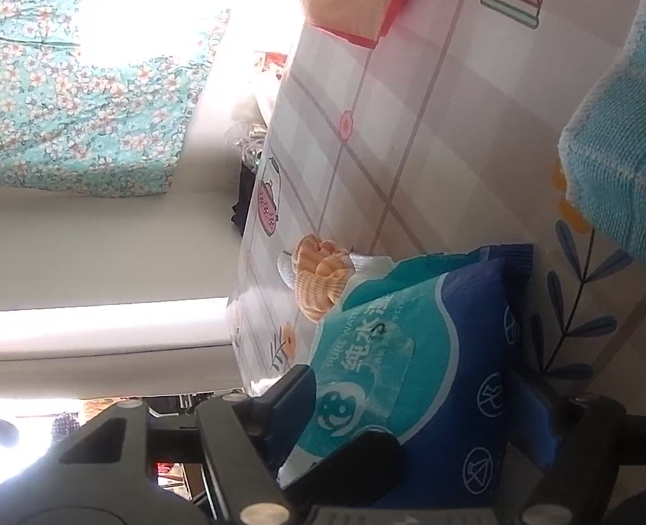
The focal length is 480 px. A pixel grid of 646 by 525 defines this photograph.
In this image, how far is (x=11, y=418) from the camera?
7.126 feet

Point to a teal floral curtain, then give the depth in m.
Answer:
(58, 32), 1.340 m

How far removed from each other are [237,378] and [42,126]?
1.228 meters

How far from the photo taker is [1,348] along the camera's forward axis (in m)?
1.502

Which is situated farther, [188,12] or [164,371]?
[164,371]

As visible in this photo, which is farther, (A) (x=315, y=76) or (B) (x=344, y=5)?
(A) (x=315, y=76)

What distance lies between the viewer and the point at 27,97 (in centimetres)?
145.9

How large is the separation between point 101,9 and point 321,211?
148.6cm

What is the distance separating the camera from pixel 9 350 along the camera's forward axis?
1.523 metres

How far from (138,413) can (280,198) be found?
35.6cm

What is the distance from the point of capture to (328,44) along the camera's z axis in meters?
0.332

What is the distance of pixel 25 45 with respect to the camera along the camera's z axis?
4.345 ft

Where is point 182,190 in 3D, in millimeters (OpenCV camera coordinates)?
(-597, -297, 1960)

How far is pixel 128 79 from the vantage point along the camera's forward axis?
61.08 inches

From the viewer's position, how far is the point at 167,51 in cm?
152.9

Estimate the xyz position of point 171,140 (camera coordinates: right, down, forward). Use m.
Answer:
(-0.595, -0.461, 1.761)

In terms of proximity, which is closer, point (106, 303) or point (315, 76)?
point (315, 76)

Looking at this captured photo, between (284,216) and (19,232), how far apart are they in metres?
1.706
